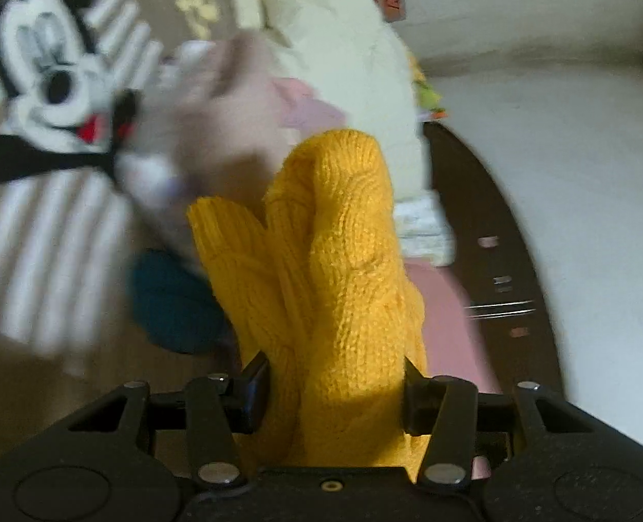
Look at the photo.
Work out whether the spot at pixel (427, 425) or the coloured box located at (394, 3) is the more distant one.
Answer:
the coloured box located at (394, 3)
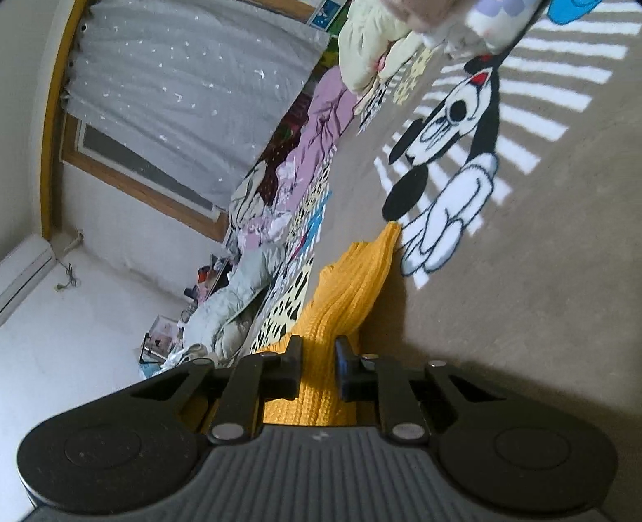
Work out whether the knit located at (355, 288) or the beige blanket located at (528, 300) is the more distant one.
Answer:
the knit
